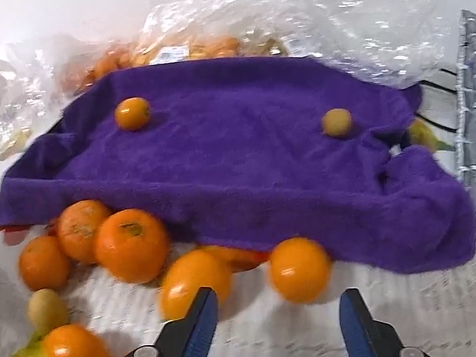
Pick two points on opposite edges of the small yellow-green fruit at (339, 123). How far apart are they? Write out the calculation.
Physical size: about 2.5 cm
Edges: (321, 123), (352, 123)
Size in the image = 352 - 321 = 31 px
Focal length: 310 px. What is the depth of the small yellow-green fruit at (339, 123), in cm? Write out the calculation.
Depth = focal length * physical size / size in the image = 310 * 2.5 / 31 = 25.0 cm
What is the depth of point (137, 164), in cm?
23.8
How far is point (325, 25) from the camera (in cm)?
29.6
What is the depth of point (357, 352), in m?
0.088
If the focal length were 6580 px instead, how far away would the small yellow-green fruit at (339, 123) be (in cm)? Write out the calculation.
Depth = focal length * physical size / size in the image = 6580 * 2.5 / 31 = 530.6 cm
